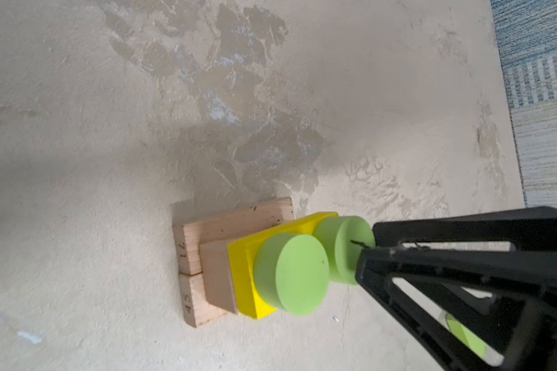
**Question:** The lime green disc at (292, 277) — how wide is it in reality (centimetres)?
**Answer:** Approx. 3.3 centimetres

